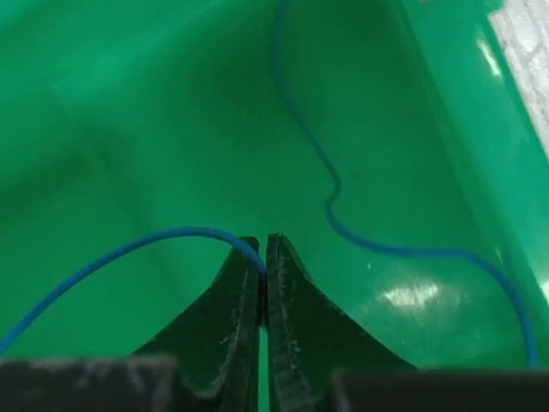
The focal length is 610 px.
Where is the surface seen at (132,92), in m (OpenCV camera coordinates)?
(-0.042, -0.034, 0.178)

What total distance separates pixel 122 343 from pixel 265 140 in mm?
68

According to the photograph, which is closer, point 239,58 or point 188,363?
point 188,363

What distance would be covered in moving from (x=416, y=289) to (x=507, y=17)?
0.260ft

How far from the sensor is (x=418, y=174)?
0.557 ft

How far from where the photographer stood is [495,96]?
87 mm

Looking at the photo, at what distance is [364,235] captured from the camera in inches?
7.03

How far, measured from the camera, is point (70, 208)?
16.4 cm

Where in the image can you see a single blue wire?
(299, 112)

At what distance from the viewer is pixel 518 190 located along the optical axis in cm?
9.0

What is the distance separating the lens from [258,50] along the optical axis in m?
0.167

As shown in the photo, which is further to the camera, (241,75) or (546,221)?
(241,75)

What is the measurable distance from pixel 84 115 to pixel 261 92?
54 mm

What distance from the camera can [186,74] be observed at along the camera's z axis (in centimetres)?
17.3

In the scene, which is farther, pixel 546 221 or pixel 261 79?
pixel 261 79

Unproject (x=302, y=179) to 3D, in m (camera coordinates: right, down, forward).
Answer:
(0.008, -0.008, 0.177)

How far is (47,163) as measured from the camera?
0.162m

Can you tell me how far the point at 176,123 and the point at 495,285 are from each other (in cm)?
10.3
